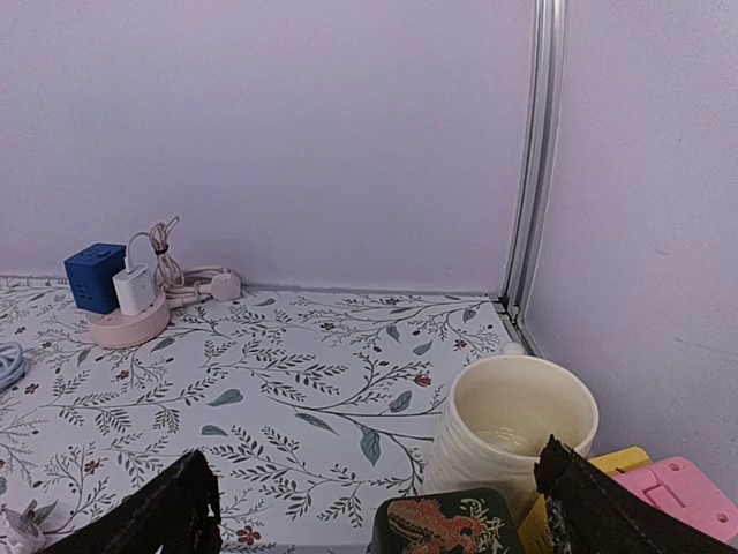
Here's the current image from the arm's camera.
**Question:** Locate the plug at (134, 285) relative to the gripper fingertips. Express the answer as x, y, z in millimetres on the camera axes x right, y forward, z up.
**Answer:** [-246, 264, 40]

